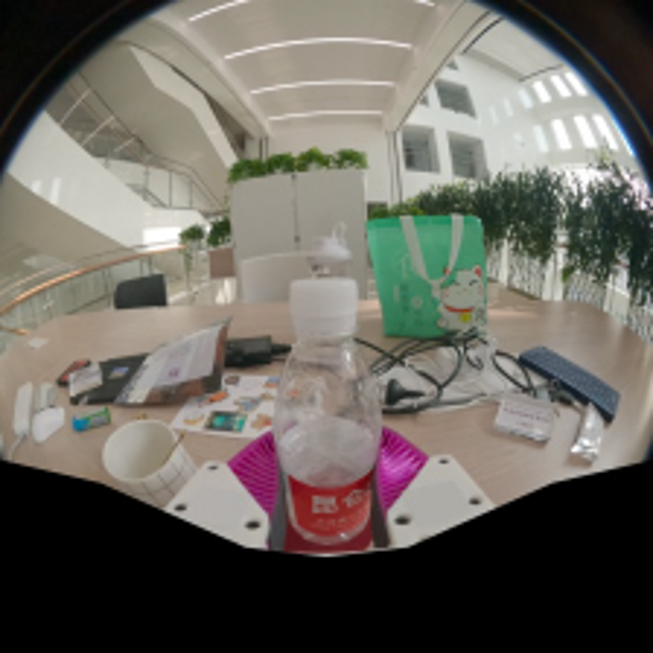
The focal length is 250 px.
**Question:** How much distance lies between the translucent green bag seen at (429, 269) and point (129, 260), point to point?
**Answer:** 431.3 cm.

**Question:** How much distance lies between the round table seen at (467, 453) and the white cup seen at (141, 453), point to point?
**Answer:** 33.6 cm.

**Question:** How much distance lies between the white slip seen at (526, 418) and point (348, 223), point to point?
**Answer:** 269.6 cm.

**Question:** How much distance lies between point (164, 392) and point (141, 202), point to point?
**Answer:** 450.6 cm.

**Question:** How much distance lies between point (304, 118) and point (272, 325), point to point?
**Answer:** 812.4 cm.

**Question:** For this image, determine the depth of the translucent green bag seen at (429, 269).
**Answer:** 45.4 cm.

